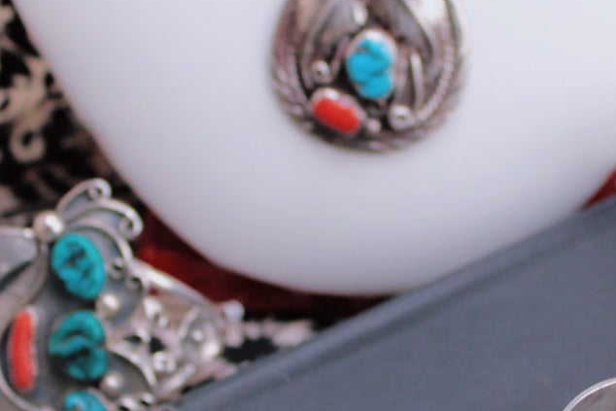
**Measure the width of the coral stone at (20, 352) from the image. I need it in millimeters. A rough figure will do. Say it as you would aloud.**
five millimetres

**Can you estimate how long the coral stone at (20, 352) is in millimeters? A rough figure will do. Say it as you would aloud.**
sixteen millimetres

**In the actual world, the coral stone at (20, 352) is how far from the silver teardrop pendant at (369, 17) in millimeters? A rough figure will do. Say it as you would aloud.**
ninety-four millimetres

